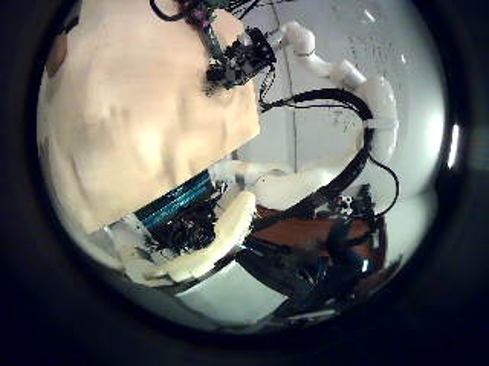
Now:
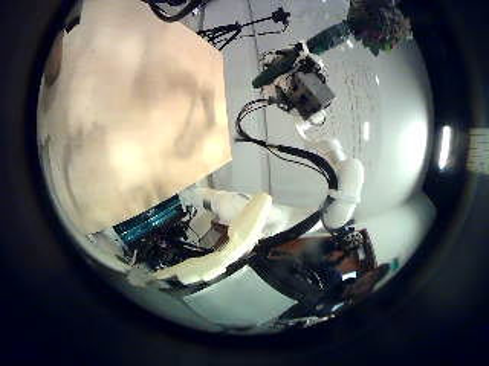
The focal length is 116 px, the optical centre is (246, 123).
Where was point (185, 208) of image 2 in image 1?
[215, 184]
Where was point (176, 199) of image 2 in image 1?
[206, 174]
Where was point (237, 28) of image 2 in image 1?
out of view
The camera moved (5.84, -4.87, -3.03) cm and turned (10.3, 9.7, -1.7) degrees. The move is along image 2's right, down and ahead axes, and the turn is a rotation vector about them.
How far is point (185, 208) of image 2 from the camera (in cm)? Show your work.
In image 1: (215, 184)
Lens distortion: too large to triangulate
Depth ≈ 41.1 cm
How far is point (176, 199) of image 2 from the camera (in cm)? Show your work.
In image 1: (206, 174)
Lens distortion: too large to triangulate
Depth ≈ 39.0 cm
